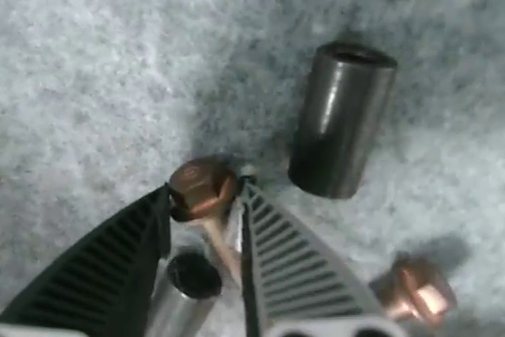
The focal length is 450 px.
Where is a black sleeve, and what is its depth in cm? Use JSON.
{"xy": [341, 119], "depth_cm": 10.3}
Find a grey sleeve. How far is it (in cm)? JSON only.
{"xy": [180, 307], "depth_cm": 13.2}
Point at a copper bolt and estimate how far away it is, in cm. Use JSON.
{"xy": [200, 181], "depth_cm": 11.5}
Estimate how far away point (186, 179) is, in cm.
11.8
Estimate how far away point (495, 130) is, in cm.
11.7
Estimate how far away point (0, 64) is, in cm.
11.7
